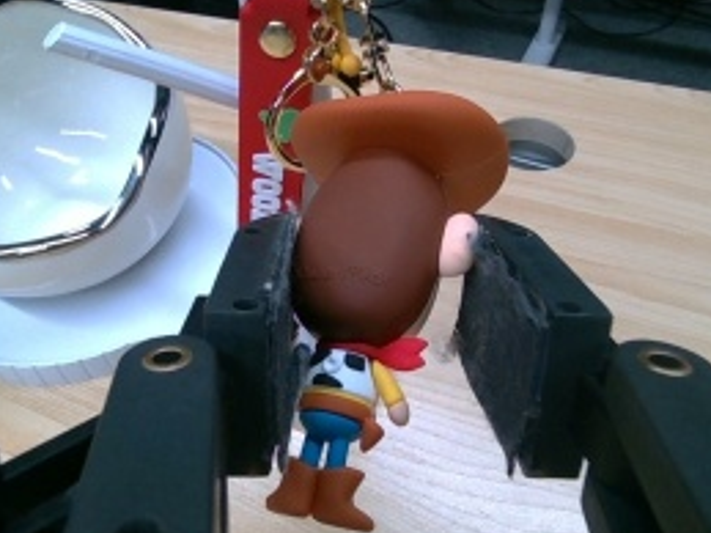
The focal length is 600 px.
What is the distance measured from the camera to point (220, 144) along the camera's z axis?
361mm

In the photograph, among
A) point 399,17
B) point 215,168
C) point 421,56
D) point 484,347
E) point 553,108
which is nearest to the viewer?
point 484,347

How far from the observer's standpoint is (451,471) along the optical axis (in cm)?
22.8

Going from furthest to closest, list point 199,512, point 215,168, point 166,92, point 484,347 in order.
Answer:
point 215,168, point 166,92, point 484,347, point 199,512

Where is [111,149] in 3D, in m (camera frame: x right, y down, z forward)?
(-0.122, -0.058, 0.290)

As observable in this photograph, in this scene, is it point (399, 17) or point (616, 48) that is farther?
point (399, 17)

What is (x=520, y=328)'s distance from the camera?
81mm

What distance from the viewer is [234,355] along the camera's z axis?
0.075 meters

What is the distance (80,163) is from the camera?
29.5 cm

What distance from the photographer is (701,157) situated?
0.336 meters

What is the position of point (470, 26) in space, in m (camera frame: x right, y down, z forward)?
(0.328, -0.687, 1.691)

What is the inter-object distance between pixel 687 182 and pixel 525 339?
0.965ft

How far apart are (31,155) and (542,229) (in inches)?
10.22

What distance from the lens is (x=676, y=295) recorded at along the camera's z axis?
0.277 meters

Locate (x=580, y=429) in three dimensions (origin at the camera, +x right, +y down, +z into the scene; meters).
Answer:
(0.029, 0.021, 0.078)

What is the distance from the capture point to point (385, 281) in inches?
3.74

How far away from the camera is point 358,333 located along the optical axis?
95mm

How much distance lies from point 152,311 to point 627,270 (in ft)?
0.726

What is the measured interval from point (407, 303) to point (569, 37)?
1.739 metres

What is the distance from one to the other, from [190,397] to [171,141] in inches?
7.86

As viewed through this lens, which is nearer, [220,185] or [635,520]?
[635,520]

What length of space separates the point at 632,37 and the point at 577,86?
4.735ft

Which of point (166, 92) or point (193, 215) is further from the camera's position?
point (193, 215)
